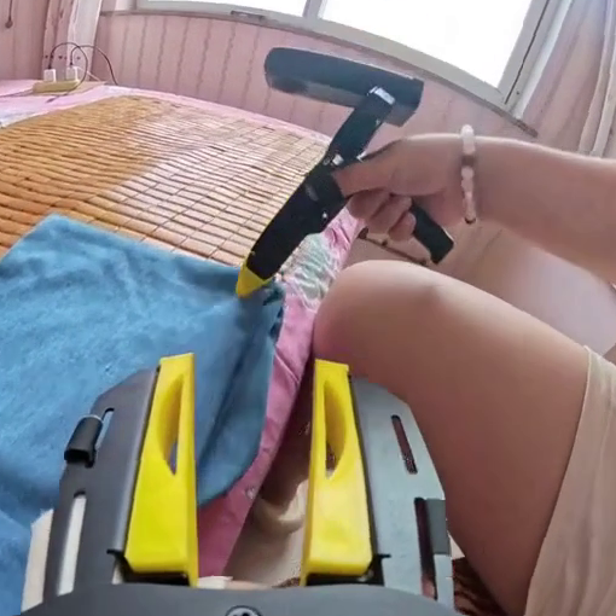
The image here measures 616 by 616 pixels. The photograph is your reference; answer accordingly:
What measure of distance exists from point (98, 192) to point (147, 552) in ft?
1.688

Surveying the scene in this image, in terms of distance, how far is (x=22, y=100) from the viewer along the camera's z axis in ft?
2.739

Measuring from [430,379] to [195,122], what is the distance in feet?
2.961

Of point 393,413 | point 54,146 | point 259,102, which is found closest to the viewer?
point 393,413

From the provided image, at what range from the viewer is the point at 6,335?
207mm

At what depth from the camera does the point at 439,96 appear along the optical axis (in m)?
1.392

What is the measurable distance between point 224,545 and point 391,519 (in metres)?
0.188

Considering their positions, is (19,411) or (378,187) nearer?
(19,411)

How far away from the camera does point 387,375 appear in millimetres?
288

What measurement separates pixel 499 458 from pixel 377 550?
0.201 metres

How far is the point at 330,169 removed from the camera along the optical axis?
0.819ft

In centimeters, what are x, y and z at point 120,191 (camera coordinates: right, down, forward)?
(-27.0, -18.2, 44.5)

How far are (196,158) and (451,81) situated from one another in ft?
4.504

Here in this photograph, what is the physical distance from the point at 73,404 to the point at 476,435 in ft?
0.946

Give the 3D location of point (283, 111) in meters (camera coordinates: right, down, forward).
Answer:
(-0.097, -1.000, 1.602)

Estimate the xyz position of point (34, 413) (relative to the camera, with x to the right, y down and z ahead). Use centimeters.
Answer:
(-18.2, 6.6, 17.2)

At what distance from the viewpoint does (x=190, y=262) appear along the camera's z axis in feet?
1.109

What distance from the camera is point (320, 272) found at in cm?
45.8

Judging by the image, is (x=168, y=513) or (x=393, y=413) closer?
(x=168, y=513)

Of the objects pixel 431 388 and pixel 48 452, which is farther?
pixel 431 388

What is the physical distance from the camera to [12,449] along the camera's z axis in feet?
0.487

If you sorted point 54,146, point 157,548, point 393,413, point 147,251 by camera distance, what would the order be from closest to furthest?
1. point 157,548
2. point 393,413
3. point 147,251
4. point 54,146

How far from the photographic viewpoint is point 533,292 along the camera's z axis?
1261 mm
